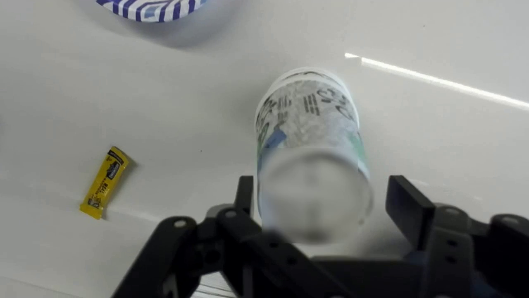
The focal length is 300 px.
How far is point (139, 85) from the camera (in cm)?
31.2
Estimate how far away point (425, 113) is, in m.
0.291
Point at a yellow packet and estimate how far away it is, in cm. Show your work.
Position in the image: (105, 181)
Edge pixels: (95, 177), (116, 188)
Size in pixels = √((116 - 95)² + (188 - 177)²) = 24 px
Real size ≈ 2.7 cm
Distance = focal length · real size / size in pixels = 300 · 2.7 / 24 = 33.8 cm
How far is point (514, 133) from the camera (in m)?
0.289
